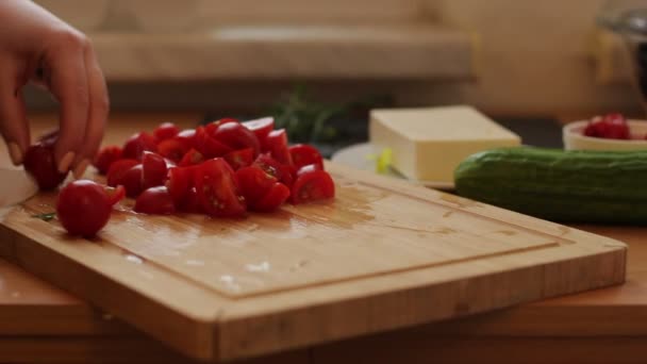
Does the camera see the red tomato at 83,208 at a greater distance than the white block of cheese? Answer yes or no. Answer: no
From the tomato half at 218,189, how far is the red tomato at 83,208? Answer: 3.6 in
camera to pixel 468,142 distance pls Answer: 45.7 in
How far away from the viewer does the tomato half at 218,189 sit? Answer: 38.5 in
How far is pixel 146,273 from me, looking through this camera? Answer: 33.9 in
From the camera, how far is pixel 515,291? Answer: 34.6 in
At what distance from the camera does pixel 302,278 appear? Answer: 33.3 in
